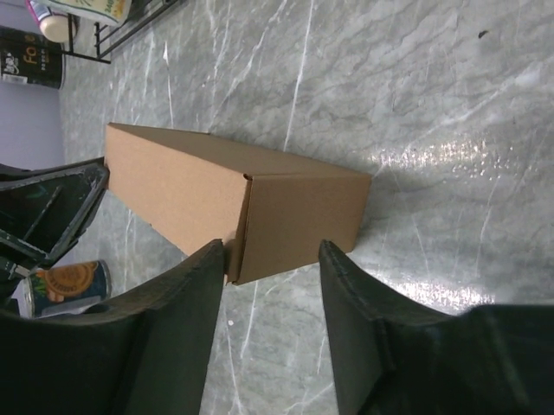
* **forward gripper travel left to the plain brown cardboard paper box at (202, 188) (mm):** 31
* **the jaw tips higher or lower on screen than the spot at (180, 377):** higher
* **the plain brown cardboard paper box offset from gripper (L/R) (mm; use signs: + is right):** -34
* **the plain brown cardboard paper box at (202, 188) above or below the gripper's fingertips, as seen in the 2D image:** above
